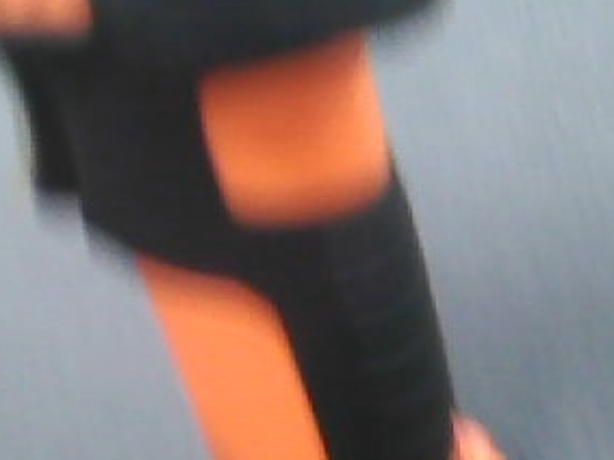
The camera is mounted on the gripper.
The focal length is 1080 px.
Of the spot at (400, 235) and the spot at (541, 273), the spot at (400, 235) is higher.
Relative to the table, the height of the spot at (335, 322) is 81 mm.
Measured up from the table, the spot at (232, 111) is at 121 mm.
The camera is 185 mm above the table.
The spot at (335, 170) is 106 mm above the table.
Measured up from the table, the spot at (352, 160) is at 106 mm.
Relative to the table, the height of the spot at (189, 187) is 111 mm.
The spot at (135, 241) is 102 mm above the table.
